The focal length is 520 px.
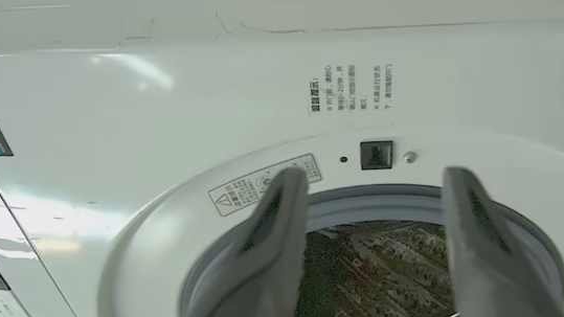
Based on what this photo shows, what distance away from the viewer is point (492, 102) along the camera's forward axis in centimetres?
28.5

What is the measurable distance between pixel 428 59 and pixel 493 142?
0.297 feet

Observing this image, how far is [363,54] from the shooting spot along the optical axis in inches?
10.78

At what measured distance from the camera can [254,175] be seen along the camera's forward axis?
35.8 centimetres

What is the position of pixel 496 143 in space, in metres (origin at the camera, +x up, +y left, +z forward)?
(0.010, -0.141, 0.324)

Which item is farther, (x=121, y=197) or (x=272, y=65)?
(x=121, y=197)

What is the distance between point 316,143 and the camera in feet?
1.11

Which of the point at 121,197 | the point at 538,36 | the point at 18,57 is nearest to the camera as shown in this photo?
the point at 538,36

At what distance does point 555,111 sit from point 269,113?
0.17m

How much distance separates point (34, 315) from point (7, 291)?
3.2 cm

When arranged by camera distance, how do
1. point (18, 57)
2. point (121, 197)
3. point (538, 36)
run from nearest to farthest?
point (538, 36)
point (18, 57)
point (121, 197)

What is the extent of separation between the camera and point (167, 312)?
461 millimetres

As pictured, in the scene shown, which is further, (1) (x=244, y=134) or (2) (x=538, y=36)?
(1) (x=244, y=134)

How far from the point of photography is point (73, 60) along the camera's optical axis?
291 millimetres

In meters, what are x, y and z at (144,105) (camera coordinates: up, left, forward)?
(0.030, 0.075, 0.305)

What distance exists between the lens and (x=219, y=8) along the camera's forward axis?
0.30 metres

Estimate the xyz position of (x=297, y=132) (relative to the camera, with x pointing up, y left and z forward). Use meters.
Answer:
(0.016, -0.010, 0.309)

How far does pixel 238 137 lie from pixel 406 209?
0.14 metres

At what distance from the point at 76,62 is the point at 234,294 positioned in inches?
9.42

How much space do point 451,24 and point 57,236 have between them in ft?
0.98

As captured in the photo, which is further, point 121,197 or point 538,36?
point 121,197

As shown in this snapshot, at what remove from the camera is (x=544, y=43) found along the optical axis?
10.23 inches

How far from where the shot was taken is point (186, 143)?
321mm
